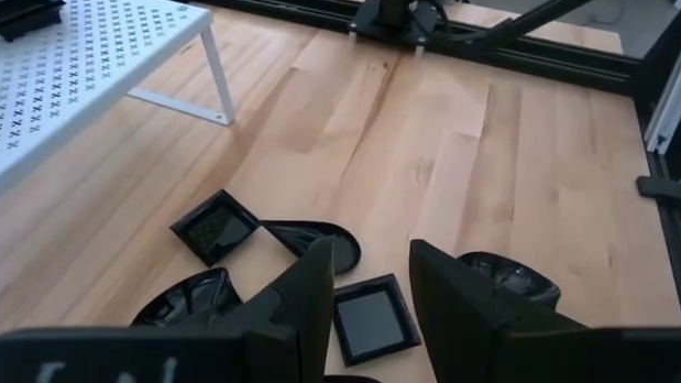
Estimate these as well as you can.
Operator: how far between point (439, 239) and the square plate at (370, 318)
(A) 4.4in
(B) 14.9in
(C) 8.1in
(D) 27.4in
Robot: A
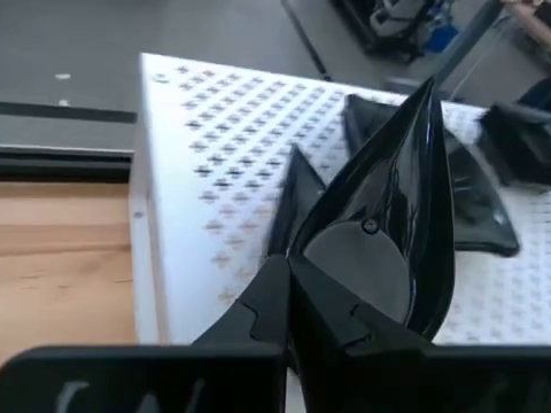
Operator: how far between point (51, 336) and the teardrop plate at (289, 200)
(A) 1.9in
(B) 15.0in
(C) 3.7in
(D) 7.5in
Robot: D
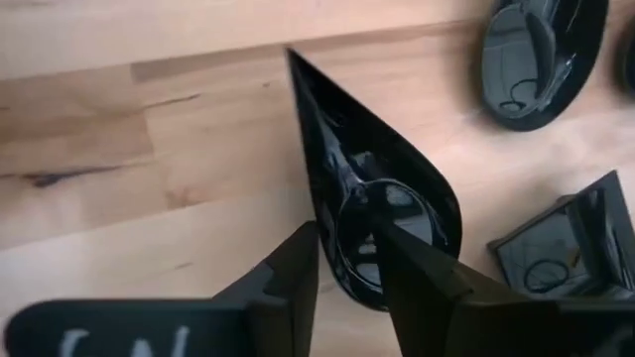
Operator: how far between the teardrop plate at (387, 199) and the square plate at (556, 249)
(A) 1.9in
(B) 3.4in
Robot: B
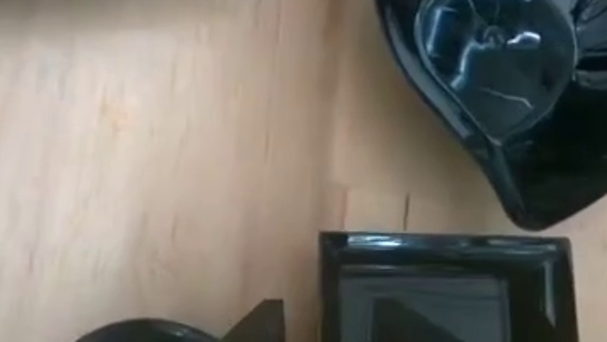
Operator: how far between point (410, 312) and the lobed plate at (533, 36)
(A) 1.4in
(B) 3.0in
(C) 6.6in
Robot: B
